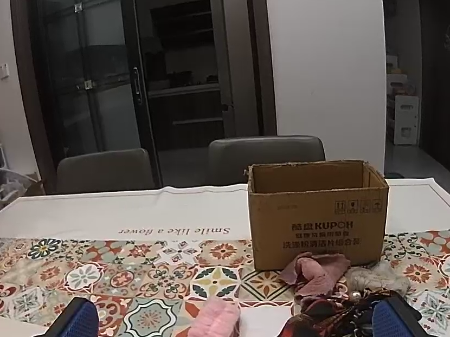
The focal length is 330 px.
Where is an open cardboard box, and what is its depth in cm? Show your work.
Position in the image: (318, 214)
Opposite edges: (248, 216), (387, 207)
Size in the image = sqrt((387 - 248)**2 + (216 - 207)**2) = 139 px
Actual size ~ 23.4 cm
Distance = focal length * actual size / size in the image = 330 * 23.4 / 139 = 55.6 cm
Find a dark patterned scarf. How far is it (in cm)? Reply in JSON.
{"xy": [334, 322], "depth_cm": 42.1}
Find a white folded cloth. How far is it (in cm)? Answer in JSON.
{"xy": [259, 328], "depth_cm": 46.6}
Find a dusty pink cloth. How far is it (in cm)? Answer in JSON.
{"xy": [315, 273], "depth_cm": 49.7}
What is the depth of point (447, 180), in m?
2.609
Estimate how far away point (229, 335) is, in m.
0.423
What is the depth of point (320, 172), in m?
0.651
